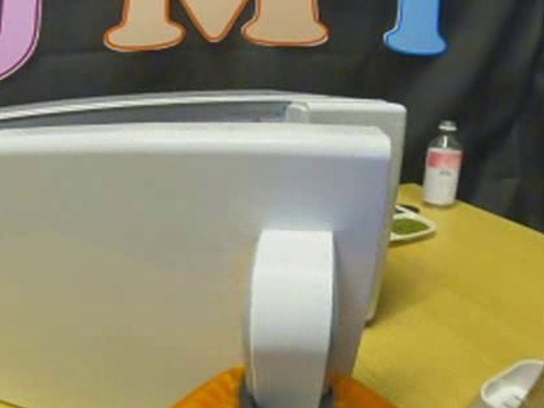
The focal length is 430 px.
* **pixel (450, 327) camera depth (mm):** 356
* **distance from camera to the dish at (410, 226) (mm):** 592
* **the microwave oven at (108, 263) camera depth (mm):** 140
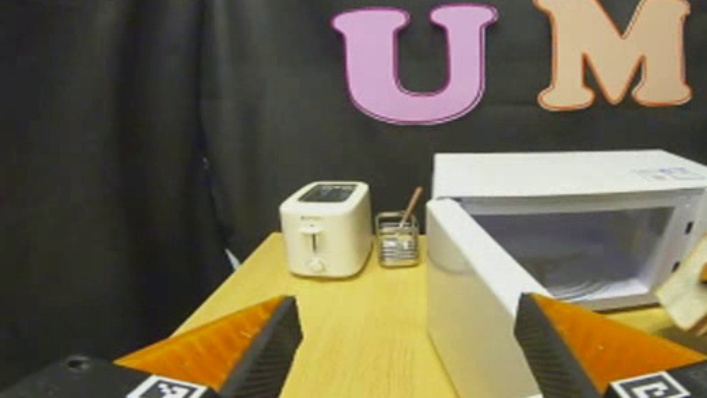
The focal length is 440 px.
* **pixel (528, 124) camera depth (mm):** 786
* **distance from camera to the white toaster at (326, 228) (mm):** 715
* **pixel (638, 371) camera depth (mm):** 84
